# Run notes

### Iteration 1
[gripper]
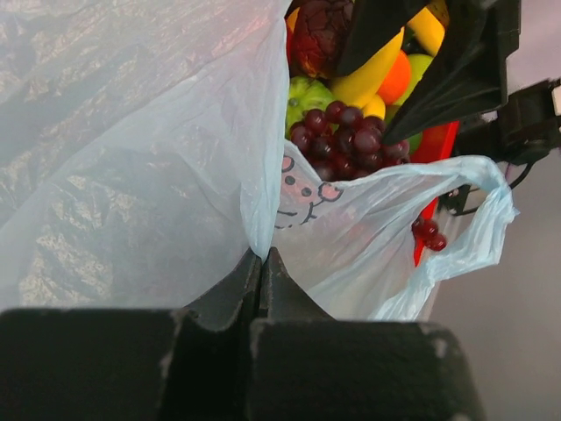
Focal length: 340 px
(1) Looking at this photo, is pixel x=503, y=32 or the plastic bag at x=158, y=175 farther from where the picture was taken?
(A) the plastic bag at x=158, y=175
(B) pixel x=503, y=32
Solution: (A)
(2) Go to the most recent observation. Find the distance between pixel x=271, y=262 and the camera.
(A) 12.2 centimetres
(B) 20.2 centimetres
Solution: (A)
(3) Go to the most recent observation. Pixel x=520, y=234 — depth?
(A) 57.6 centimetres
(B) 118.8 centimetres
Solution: (A)

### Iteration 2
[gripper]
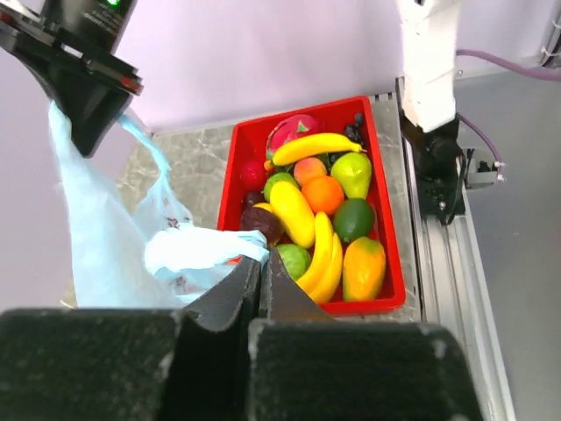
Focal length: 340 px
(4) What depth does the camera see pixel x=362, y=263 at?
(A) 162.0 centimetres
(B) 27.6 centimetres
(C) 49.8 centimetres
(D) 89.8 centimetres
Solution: (C)
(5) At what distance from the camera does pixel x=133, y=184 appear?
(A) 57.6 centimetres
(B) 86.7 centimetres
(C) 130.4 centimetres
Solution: (B)
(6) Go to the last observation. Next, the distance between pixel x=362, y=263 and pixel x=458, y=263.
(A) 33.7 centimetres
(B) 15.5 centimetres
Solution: (B)

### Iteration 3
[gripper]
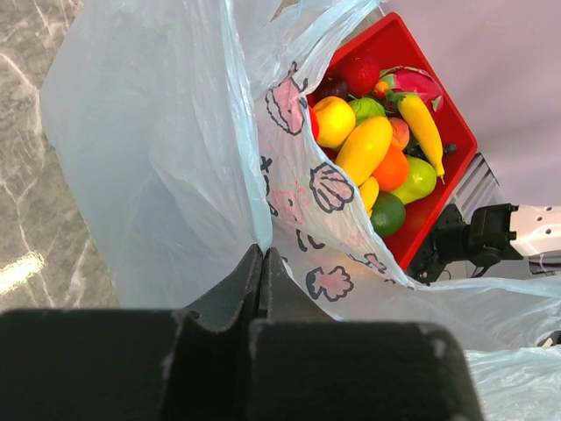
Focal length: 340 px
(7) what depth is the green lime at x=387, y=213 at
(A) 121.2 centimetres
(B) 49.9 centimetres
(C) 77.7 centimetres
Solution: (B)
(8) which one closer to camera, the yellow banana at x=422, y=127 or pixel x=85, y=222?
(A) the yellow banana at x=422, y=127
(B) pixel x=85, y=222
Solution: (B)
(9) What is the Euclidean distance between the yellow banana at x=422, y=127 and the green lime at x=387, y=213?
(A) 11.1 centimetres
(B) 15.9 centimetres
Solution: (B)
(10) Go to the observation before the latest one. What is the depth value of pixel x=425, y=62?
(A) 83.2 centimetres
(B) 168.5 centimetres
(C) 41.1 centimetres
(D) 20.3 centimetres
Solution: (C)

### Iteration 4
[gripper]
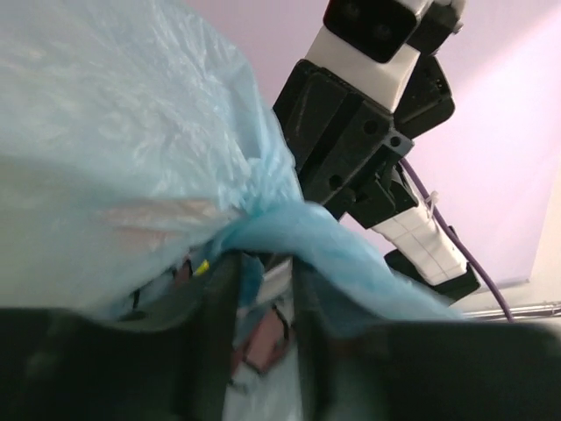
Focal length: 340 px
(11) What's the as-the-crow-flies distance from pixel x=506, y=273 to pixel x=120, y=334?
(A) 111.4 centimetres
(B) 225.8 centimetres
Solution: (A)
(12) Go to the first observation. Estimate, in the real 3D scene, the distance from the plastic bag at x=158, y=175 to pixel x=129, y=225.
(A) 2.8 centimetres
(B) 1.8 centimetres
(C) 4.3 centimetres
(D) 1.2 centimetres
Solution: (C)
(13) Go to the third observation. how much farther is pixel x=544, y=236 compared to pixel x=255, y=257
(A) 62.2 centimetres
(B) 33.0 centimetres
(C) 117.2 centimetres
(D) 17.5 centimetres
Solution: (B)
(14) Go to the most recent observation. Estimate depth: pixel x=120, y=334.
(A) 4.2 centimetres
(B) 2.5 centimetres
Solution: (A)
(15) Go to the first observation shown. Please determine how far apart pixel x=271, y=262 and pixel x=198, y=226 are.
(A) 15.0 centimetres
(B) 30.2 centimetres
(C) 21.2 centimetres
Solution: (A)
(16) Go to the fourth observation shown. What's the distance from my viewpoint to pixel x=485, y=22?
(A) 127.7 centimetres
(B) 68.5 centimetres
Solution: (B)
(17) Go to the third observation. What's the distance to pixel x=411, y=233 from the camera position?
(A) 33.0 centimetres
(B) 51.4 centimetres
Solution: (B)
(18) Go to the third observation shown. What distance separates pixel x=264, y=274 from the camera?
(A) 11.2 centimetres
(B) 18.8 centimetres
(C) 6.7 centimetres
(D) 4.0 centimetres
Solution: (A)
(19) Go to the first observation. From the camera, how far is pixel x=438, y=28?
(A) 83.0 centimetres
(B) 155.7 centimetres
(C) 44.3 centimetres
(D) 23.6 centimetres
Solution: (C)
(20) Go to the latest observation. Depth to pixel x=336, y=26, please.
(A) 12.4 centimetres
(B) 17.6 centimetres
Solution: (B)
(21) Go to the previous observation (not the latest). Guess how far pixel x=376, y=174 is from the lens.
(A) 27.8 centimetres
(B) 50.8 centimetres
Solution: (B)
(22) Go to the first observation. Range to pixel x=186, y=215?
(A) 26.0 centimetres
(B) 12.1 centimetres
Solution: (A)
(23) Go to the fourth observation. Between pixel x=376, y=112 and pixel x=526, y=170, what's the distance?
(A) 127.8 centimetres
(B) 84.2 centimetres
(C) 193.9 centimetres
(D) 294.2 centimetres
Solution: (B)
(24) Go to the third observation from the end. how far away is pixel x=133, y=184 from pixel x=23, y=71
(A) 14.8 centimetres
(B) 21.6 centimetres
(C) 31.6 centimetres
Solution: (C)
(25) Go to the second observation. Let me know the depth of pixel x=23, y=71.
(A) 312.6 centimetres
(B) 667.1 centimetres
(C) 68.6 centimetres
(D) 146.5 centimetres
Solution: (C)
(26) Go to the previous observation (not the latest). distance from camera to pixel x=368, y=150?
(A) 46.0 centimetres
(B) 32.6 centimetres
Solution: (A)
